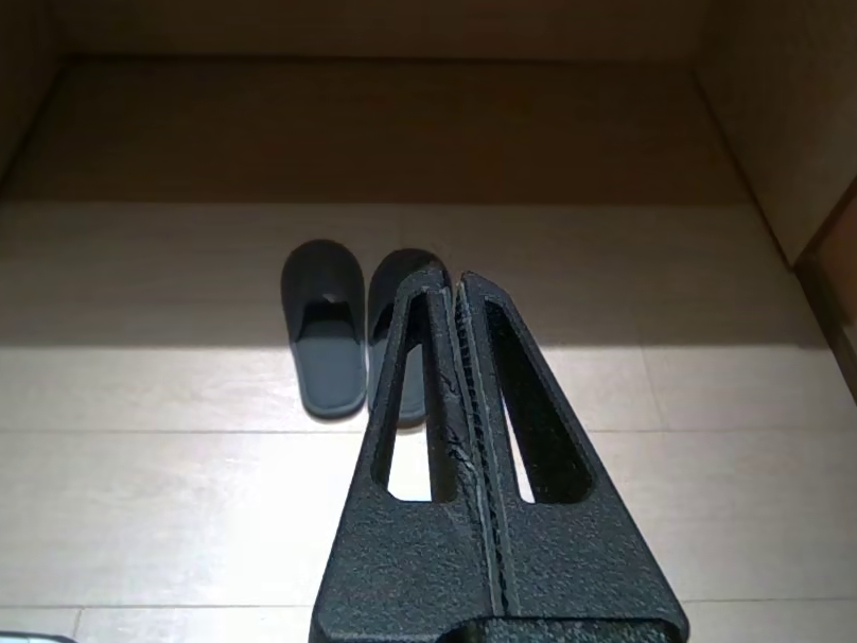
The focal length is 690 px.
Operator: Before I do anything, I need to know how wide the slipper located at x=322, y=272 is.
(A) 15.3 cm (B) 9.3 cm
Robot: B
